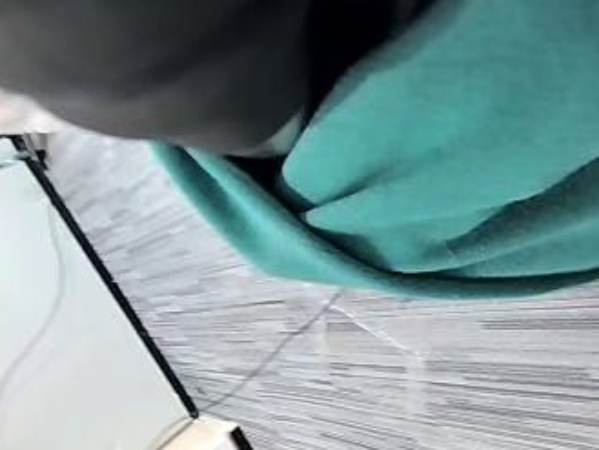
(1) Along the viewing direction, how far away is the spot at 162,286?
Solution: 71.8 inches.
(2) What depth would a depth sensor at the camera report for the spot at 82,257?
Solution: 78.4 inches.
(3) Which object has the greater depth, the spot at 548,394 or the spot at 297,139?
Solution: The spot at 548,394.
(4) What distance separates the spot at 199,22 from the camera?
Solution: 2.4 inches.
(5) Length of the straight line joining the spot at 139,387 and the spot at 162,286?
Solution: 16.0 inches.
